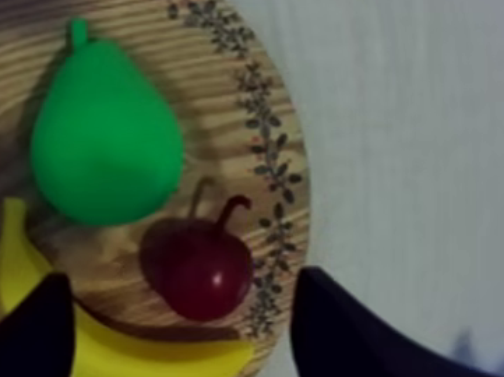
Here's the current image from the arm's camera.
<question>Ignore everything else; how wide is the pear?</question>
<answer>6.8 cm</answer>
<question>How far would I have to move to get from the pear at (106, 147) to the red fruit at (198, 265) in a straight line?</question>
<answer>8.1 cm</answer>
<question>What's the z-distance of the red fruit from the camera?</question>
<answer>27.1 cm</answer>
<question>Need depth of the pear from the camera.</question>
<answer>23.0 cm</answer>
